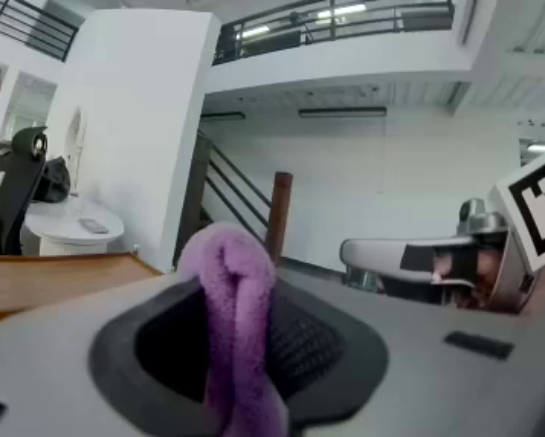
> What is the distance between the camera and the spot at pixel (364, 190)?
3.21 metres
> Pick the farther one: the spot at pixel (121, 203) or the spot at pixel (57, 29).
the spot at pixel (57, 29)
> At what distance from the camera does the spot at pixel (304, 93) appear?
2.95 metres
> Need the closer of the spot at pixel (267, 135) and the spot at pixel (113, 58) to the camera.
the spot at pixel (113, 58)
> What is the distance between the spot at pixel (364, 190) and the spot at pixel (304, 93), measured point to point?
1.59 metres
